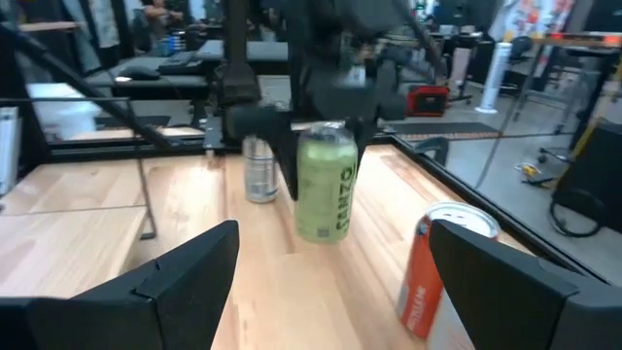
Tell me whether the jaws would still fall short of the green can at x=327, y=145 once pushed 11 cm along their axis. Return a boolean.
true
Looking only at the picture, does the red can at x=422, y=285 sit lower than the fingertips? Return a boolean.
true
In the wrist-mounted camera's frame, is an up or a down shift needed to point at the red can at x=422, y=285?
down
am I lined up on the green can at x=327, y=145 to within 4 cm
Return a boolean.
true
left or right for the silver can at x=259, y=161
left
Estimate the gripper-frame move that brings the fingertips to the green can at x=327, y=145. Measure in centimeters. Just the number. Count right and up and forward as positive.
0.8, -2.5, 20.9
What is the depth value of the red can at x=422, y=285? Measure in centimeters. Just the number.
26.8
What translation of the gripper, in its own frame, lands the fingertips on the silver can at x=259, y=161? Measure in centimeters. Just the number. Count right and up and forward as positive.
-8.3, -8.7, 34.8
